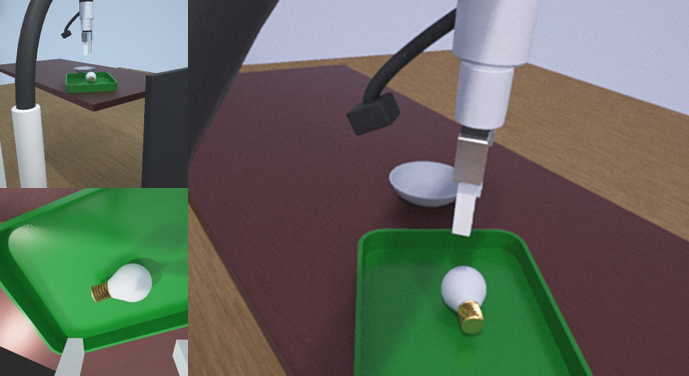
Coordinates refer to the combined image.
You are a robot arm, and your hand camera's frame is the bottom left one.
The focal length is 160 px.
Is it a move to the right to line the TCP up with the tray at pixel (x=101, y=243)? No
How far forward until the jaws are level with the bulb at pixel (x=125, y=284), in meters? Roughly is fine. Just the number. 0.09
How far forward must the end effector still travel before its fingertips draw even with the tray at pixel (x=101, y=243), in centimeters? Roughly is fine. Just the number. 14
